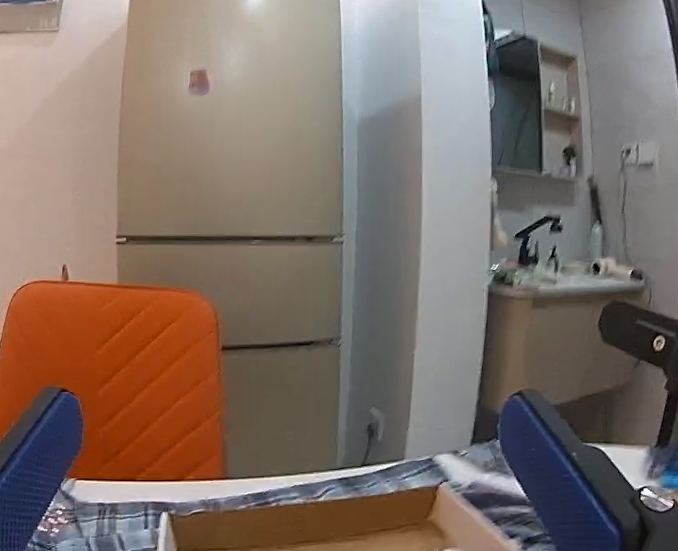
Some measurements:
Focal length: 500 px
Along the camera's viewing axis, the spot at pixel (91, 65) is 1.351 meters out.
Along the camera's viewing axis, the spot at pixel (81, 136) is 1.370 meters out.
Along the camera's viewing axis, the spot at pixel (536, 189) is 1.997 meters out.
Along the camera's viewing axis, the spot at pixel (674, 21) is 1.573 meters out.
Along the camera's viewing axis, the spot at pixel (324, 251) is 1.157 meters out.
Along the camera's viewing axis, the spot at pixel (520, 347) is 1.470 meters out.
